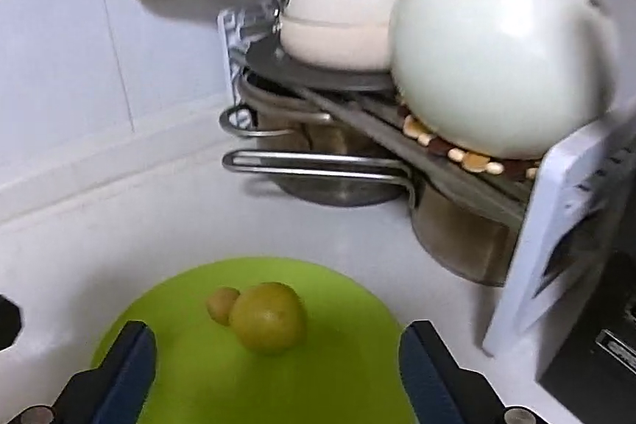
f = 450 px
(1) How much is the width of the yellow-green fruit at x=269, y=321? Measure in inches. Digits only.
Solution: 1.9
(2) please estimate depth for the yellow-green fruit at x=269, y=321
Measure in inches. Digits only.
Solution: 11.1
